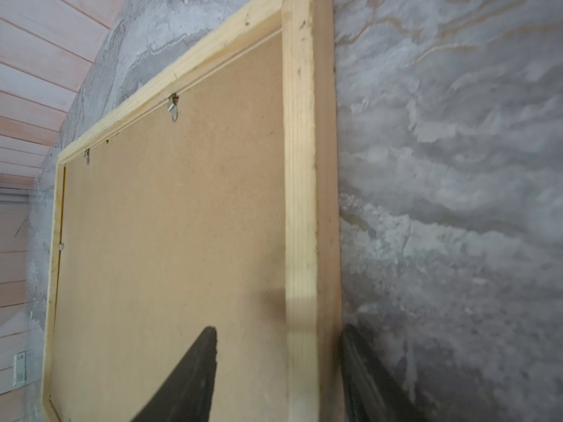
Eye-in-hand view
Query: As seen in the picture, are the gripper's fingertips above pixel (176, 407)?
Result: yes
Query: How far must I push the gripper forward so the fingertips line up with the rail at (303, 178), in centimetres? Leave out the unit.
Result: 2.3
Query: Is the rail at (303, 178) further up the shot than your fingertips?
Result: yes
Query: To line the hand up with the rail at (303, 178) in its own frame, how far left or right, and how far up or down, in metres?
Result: right 0.011, up 0.054
